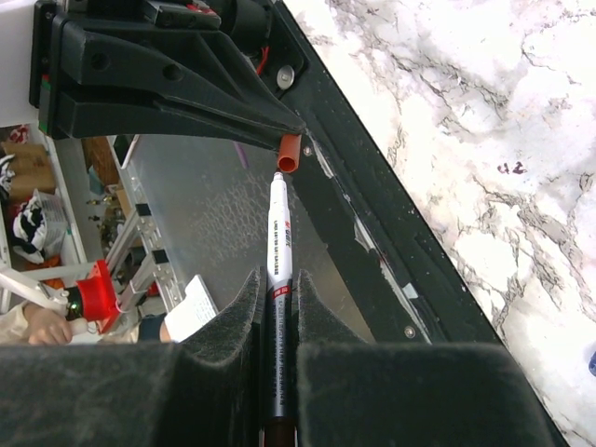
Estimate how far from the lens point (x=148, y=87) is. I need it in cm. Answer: 17.3 centimeters
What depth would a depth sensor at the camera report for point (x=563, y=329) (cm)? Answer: 28.6 centimeters
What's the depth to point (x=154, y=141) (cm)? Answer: 73.9 centimeters
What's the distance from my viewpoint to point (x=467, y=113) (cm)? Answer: 32.3 centimeters
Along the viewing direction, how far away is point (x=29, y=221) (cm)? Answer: 178.6 centimeters
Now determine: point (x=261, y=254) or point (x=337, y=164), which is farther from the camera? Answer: point (x=261, y=254)
